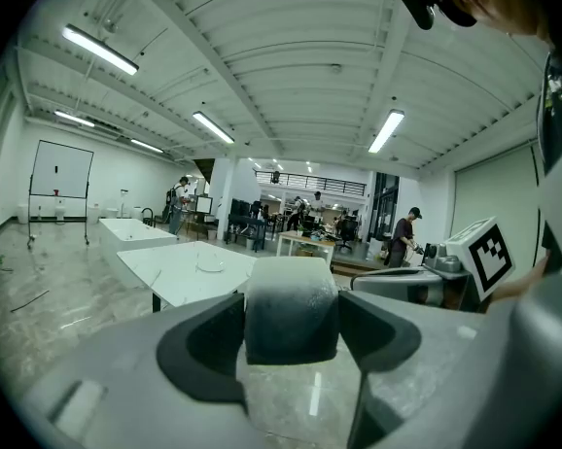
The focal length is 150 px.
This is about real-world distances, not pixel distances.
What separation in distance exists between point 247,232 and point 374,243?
417.8cm

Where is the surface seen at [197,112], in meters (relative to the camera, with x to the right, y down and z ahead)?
(-1.481, -1.945, 1.999)

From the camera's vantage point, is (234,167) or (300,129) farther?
(234,167)

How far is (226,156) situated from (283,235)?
354.2cm

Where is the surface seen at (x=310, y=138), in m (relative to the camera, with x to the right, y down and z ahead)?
(0.655, -1.953, 2.976)

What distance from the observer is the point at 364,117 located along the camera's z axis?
1.79 metres

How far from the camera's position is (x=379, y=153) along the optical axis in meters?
2.79

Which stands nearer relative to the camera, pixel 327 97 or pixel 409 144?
pixel 327 97

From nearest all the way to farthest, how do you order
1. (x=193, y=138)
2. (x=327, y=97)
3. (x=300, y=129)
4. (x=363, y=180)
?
(x=327, y=97) → (x=300, y=129) → (x=193, y=138) → (x=363, y=180)

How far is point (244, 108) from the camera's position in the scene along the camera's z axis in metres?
1.99

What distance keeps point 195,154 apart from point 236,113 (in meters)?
3.09

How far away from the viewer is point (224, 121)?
2754 millimetres

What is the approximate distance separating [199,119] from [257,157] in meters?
2.13

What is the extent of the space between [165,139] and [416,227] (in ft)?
25.16

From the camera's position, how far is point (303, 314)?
0.290ft

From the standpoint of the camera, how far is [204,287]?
0.57 meters

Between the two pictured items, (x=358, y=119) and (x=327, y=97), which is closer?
(x=327, y=97)

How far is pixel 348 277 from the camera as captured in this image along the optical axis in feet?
9.50

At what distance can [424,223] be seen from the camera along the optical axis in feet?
8.38

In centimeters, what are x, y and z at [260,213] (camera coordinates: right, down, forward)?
(-62.7, -33.3, 435.6)

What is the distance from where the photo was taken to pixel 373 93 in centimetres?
127.4

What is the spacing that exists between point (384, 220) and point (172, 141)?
8238 millimetres

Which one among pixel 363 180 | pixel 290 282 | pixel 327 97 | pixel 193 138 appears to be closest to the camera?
pixel 290 282
